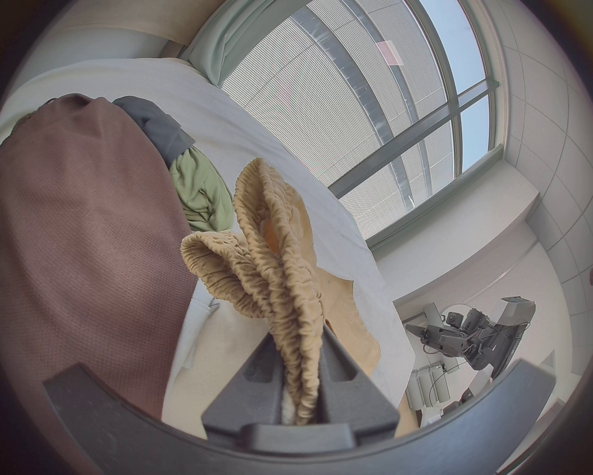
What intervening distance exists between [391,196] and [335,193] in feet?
2.469

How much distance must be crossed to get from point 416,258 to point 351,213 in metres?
1.040

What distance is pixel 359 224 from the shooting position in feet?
6.358

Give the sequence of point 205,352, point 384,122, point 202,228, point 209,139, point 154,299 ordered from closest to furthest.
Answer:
point 154,299 → point 205,352 → point 202,228 → point 209,139 → point 384,122

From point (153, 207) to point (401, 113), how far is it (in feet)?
5.860

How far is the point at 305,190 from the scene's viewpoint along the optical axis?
70.8cm

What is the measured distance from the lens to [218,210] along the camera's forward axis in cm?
20.4

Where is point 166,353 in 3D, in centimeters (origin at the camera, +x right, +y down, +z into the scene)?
(-10.3, 9.2, 8.7)

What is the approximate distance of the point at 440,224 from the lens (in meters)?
1.607

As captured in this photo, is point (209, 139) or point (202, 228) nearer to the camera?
point (202, 228)

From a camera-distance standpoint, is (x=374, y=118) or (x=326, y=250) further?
(x=374, y=118)

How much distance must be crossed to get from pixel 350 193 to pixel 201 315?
163.6 centimetres

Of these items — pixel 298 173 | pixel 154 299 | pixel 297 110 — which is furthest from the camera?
pixel 297 110

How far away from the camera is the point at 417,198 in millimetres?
1747

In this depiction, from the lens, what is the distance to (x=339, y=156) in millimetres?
1333

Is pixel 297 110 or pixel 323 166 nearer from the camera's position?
pixel 297 110

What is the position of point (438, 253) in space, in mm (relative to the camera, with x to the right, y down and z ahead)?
(1736, 188, 1547)

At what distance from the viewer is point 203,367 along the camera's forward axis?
11.5 cm

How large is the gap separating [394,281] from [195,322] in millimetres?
2223

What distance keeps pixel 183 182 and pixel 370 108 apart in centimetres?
148.7

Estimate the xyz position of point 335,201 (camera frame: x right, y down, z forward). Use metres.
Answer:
(0.326, -0.300, 1.282)

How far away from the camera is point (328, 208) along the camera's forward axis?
0.876m

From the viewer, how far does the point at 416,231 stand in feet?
5.935
